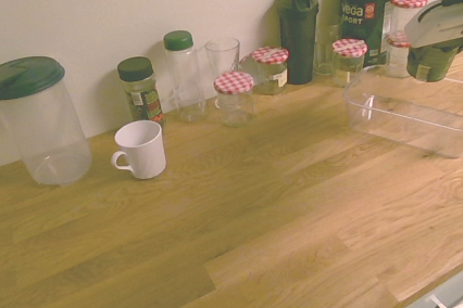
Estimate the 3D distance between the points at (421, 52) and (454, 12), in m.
0.119
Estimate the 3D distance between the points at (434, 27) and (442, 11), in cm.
2.3
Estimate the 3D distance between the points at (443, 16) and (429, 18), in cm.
1.8
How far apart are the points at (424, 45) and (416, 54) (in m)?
0.081
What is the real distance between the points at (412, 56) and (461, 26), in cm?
12.3
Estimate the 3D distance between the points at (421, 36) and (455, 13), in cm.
5.2
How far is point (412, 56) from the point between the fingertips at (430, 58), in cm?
4.7
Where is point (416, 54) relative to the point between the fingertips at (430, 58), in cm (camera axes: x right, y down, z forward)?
-4.1, 0.3, -4.3
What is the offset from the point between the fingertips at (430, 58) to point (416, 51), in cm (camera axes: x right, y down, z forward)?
-4.2, -0.2, -4.7
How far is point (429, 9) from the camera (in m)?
0.572
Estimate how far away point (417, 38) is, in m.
0.617
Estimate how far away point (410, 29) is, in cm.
62.7
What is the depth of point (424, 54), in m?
0.700
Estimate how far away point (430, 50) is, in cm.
69.0
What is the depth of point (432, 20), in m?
0.587
